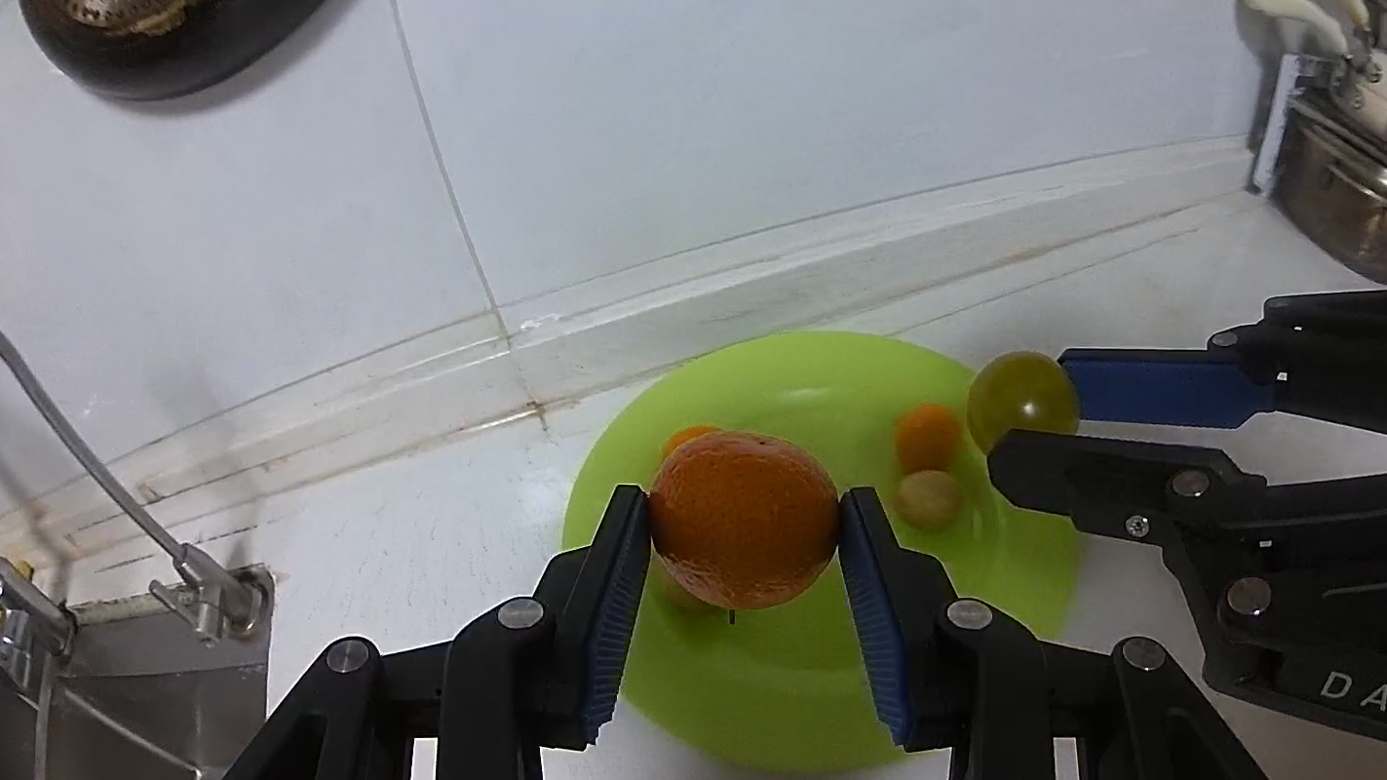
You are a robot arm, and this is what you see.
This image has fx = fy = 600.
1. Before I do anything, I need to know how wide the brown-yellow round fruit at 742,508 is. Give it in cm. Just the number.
3.5
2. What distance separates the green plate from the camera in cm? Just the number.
19.1
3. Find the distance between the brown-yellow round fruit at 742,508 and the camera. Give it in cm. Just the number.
10.2
